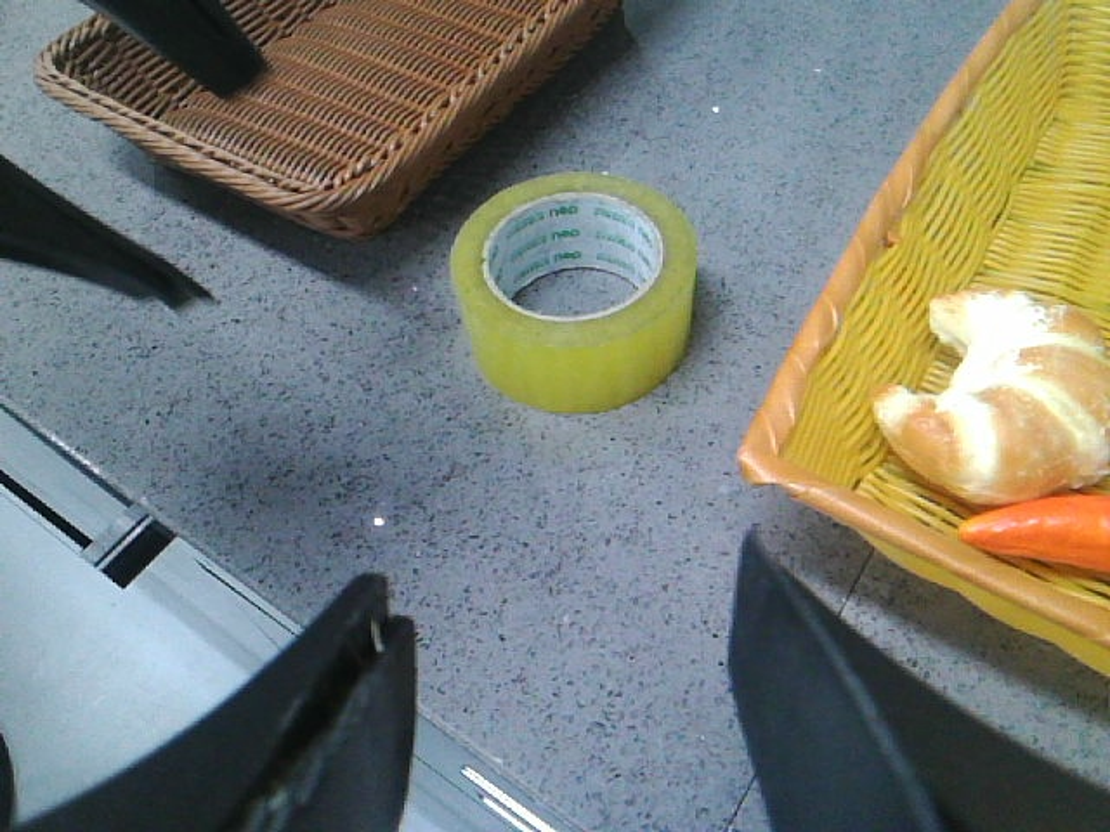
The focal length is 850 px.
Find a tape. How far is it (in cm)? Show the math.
Pixel: (576, 338)
Opposite edges: (455, 292), (694, 292)
Apparent size = 694 - 455 = 239 px
Real size ≈ 10.5 cm
Depth = focal length * real size / apparent size = 850 * 10.5 / 239 = 37.3 cm
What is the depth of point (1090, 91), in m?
0.472
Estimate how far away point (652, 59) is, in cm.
54.9
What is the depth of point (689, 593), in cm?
33.6
